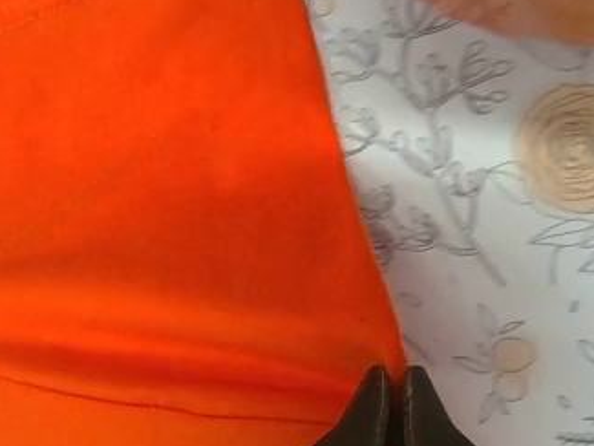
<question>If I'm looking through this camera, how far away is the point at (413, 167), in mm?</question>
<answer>217</answer>
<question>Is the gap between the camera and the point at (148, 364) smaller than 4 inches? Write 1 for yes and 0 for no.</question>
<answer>0</answer>
